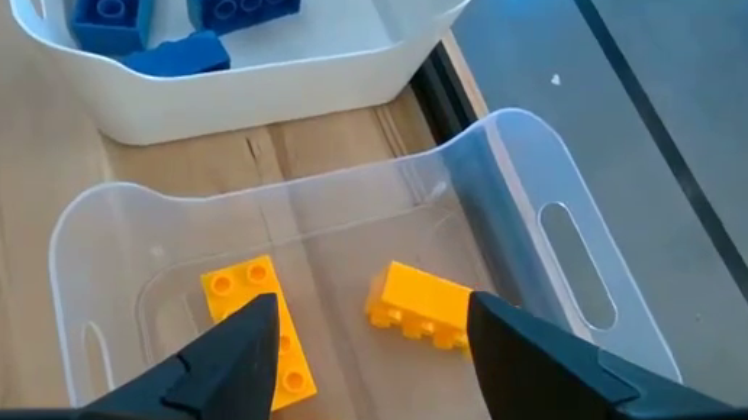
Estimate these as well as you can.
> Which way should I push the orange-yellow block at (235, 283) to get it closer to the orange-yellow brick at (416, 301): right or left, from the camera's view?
right
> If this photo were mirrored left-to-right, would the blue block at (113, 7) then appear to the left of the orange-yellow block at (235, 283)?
no
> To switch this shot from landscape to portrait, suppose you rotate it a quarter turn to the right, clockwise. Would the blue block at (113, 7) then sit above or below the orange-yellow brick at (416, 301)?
above
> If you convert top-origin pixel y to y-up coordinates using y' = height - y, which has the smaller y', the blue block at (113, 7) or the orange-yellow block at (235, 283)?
the orange-yellow block
